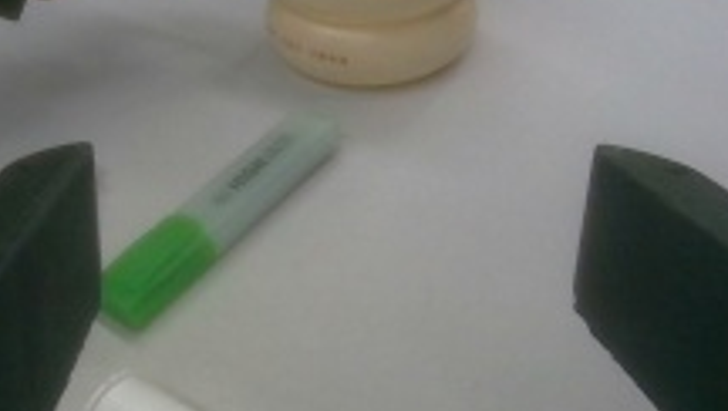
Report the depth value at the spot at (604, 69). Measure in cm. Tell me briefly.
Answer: Approximately 34.7 centimetres.
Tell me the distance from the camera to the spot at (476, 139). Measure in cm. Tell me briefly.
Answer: 30.9 centimetres or so.
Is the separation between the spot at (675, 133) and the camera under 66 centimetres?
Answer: yes
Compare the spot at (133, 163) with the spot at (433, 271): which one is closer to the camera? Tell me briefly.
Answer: The spot at (433, 271) is closest.
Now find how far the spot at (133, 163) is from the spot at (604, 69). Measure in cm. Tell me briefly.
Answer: approx 21.7 centimetres
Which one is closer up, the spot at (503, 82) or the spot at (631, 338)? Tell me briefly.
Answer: It looks like the spot at (631, 338) is nearer.
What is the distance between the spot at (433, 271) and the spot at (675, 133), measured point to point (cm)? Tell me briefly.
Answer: Best guess: 12.5 centimetres.
